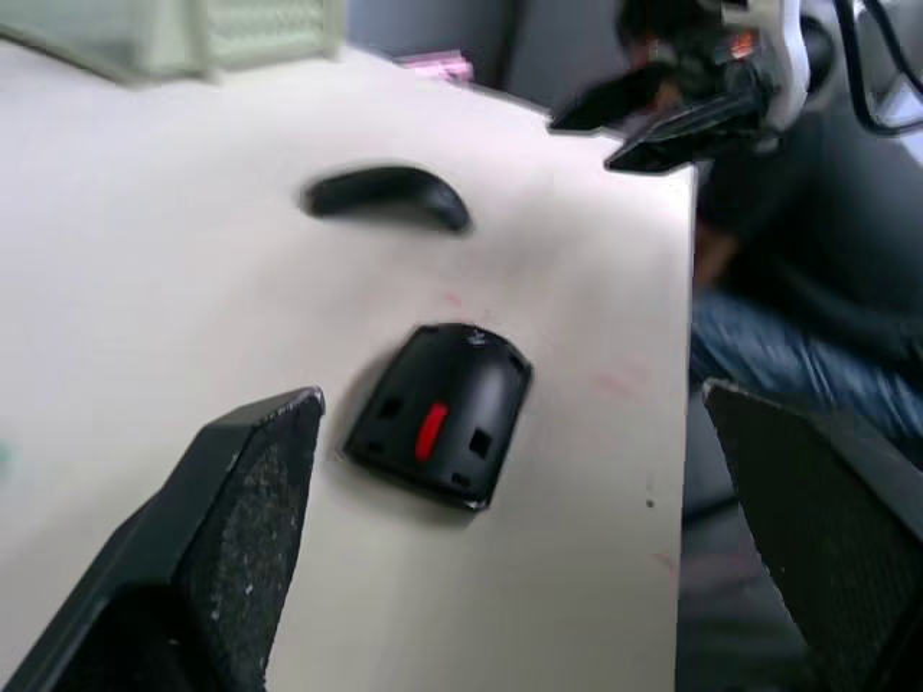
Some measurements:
Does the thin glossy black curved cover at (x=434, y=426) lie closer to the camera than the mouse, or farther from it?
1. closer
2. farther
1.
With the gripper camera view in mind, would the thin glossy black curved cover at (x=434, y=426) be wider than 0.04 metres?
1. Yes
2. No
1.
